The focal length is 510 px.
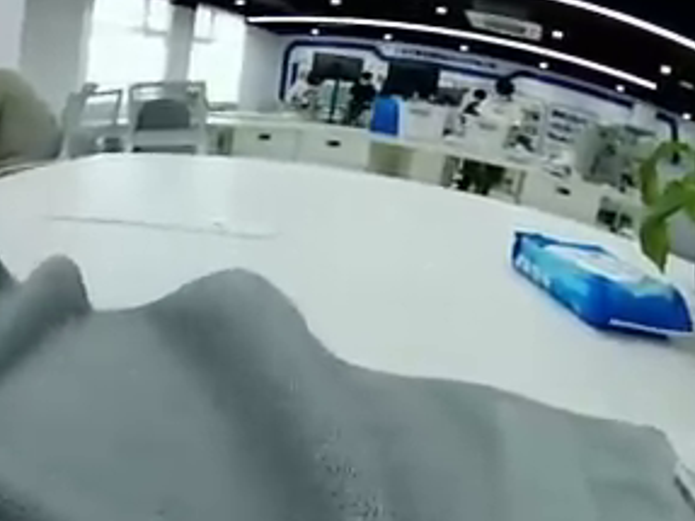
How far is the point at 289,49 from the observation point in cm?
688.0

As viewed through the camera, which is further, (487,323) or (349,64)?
(349,64)

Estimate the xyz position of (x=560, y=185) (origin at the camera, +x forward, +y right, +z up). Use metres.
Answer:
(2.394, 1.034, 0.426)

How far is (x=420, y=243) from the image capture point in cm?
51.5

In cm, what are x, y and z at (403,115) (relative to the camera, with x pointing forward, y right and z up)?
(297.7, 31.6, 88.7)

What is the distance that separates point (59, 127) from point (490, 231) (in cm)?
193.9

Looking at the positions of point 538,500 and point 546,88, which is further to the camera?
point 546,88

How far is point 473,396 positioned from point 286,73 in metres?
7.34

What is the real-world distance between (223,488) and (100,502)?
3.9 cm

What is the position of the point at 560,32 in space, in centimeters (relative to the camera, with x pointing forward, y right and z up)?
(536.3, 240.0, 290.9)

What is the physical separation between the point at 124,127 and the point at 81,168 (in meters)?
1.79

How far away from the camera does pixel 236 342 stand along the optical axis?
0.20m

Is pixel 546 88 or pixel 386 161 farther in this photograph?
pixel 546 88

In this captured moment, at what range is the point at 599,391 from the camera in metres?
0.26

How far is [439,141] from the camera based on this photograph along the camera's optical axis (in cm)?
297.8

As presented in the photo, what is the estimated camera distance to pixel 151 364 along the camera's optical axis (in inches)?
8.10

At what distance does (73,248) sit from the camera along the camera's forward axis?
40.3 centimetres

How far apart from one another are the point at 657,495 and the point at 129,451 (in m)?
0.20

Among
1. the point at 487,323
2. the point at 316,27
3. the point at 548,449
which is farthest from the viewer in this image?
the point at 316,27

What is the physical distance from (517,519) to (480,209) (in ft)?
2.35

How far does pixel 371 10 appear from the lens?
583.0 cm

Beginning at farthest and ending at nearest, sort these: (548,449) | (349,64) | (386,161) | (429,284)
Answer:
(349,64) > (386,161) > (429,284) > (548,449)

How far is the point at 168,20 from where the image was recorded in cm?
512.4
